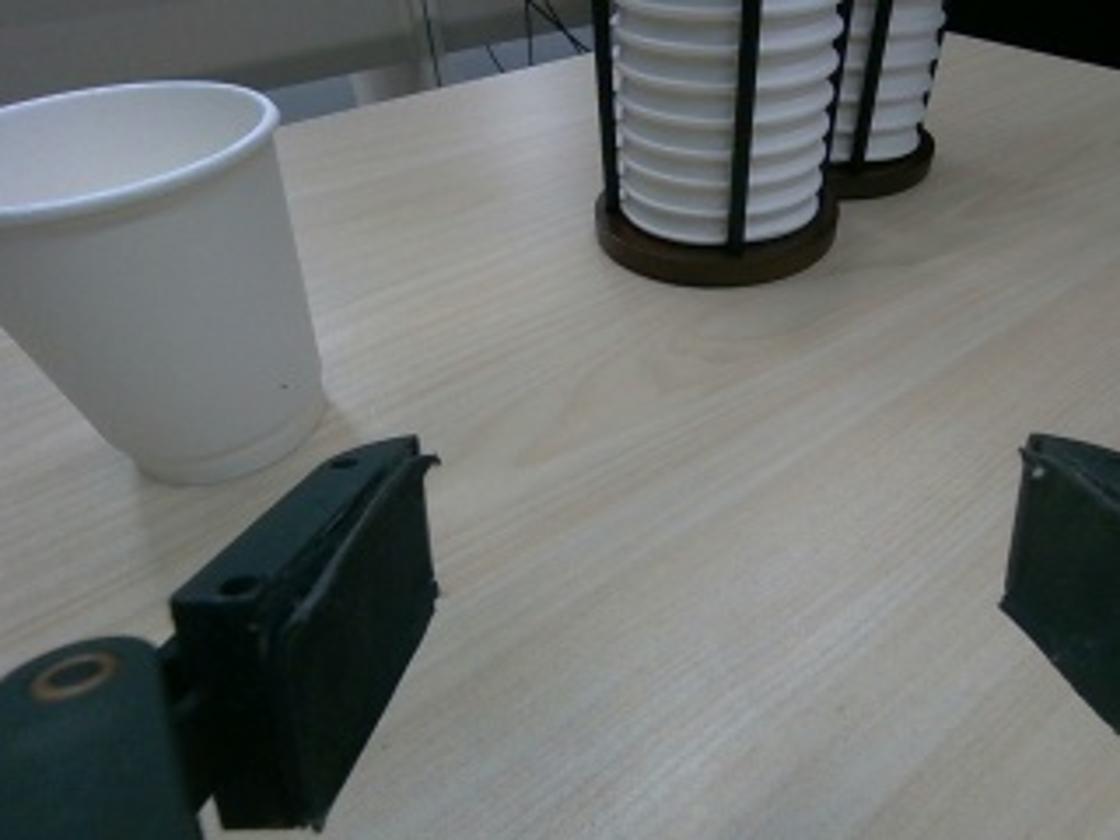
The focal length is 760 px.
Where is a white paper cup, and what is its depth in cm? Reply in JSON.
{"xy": [106, 218], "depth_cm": 16.3}
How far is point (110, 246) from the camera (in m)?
0.17
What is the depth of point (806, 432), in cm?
24.0
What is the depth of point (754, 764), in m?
0.16
